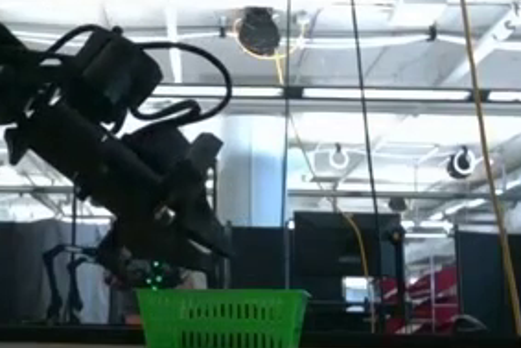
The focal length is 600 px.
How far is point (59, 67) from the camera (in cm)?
49.7
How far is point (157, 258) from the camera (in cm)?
56.7
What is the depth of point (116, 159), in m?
0.515
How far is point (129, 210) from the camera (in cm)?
52.3
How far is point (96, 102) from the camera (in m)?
0.528
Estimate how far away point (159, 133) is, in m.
0.558
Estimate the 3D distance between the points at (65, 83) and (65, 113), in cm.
5.0
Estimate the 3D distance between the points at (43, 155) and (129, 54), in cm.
11.9
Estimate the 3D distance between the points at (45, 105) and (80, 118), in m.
0.031
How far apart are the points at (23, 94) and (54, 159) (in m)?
0.058
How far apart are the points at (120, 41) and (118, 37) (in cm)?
0.5
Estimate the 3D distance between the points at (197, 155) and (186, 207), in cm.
4.8
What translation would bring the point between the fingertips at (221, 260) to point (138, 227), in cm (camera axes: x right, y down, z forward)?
-7.8, -3.1, -0.1
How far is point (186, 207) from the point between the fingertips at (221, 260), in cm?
8.8
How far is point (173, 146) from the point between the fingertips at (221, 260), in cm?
11.6
